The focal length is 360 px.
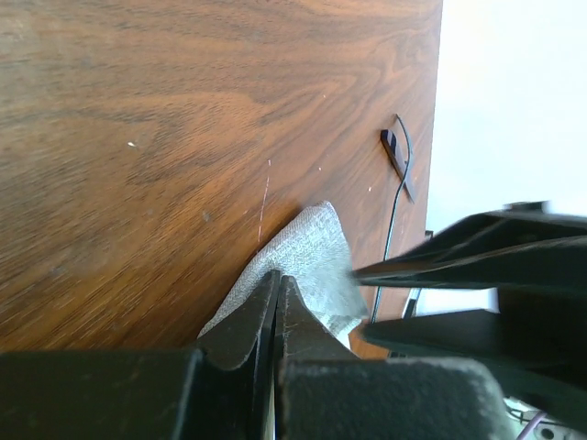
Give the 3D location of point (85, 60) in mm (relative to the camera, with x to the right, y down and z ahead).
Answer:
(-46, -35, 76)

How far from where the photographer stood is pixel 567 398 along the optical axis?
134 millimetres

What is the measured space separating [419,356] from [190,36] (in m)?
0.15

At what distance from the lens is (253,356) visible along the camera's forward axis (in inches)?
2.79

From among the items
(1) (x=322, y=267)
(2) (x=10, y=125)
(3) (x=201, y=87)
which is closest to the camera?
(2) (x=10, y=125)

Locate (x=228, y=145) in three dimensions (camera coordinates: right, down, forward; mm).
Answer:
(-24, -27, 123)

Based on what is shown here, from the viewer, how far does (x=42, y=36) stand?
0.224 feet

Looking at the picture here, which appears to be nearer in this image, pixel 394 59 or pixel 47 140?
pixel 47 140

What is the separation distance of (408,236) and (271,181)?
398 mm

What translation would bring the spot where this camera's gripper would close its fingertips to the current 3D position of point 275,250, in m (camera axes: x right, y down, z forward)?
(-0.002, -0.013, 0.004)

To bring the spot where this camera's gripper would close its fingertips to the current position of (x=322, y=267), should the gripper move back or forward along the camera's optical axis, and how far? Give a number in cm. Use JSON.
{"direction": "forward", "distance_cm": 3.1}

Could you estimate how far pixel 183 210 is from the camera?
0.11m

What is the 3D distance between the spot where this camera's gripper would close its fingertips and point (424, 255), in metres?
0.08

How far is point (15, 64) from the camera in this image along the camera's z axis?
0.214 feet

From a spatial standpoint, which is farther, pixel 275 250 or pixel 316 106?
pixel 316 106

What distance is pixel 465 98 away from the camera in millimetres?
598

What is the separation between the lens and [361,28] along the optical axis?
0.738 feet

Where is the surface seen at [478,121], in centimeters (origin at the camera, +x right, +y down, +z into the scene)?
(30.6, -17.4, 60.7)

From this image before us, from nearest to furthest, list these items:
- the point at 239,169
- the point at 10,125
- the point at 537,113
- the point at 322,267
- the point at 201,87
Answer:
the point at 10,125
the point at 201,87
the point at 239,169
the point at 322,267
the point at 537,113

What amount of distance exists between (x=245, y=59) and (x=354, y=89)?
12.0 cm

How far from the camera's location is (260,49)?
5.18 inches

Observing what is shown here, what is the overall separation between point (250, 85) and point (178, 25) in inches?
1.44

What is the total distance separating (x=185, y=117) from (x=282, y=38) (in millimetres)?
65

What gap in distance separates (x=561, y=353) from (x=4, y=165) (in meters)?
0.19

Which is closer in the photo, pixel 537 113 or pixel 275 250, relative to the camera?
pixel 275 250

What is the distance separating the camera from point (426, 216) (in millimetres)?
729

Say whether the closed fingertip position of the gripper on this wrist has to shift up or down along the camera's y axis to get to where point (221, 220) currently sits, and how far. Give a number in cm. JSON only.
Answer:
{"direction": "up", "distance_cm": 2.5}
